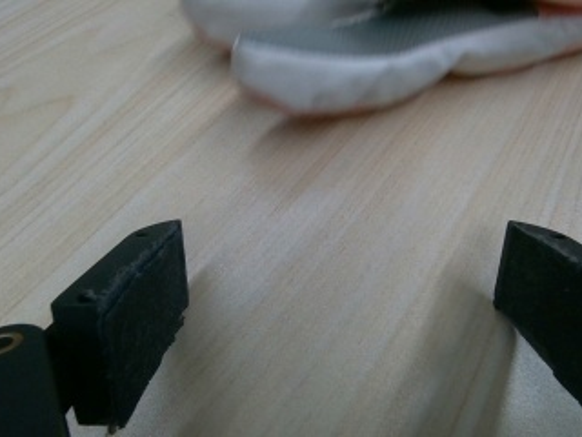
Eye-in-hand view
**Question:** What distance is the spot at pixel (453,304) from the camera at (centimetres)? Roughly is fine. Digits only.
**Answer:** 10

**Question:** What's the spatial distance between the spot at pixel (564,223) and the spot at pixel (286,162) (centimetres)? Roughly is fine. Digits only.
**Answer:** 8

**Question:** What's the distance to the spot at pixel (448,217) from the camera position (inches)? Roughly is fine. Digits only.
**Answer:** 4

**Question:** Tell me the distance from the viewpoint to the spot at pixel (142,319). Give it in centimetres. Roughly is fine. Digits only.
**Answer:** 7

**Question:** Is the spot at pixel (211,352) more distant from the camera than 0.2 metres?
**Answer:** no

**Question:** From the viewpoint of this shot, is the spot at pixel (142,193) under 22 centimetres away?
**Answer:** yes

